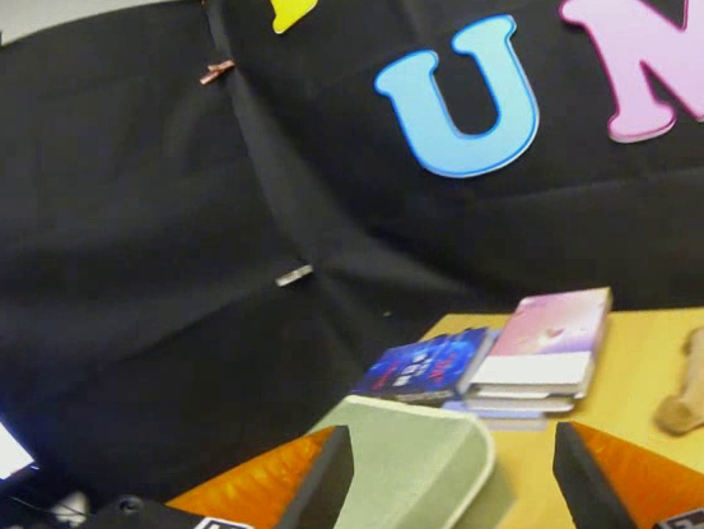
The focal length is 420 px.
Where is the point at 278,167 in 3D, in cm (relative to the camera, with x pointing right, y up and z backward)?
(-23.0, 32.5, -121.0)

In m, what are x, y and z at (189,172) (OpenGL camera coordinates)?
(-0.498, 0.303, -1.157)

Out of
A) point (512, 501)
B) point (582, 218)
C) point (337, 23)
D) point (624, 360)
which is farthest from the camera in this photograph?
point (337, 23)

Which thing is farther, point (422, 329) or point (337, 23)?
point (422, 329)

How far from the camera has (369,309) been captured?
3.989 ft

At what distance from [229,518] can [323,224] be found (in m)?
1.124

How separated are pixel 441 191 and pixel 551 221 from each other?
0.256 m

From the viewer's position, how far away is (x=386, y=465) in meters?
0.355

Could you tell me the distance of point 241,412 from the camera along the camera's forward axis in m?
1.035

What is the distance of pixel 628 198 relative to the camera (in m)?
0.600

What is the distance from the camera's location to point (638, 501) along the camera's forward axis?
71 millimetres

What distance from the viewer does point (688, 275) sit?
0.569 meters

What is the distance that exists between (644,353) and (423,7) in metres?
0.854

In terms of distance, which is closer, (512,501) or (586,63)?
(512,501)

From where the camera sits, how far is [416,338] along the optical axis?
1.163 m

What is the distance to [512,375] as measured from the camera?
50.7 centimetres

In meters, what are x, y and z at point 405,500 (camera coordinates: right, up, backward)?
(0.032, -0.228, -0.300)

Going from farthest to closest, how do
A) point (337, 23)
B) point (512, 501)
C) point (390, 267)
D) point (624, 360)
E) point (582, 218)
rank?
point (390, 267)
point (337, 23)
point (582, 218)
point (624, 360)
point (512, 501)

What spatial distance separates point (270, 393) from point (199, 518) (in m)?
1.084

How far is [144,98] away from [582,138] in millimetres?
1238

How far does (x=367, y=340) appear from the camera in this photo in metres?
1.232

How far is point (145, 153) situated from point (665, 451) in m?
1.383

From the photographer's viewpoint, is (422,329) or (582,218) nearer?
(582,218)
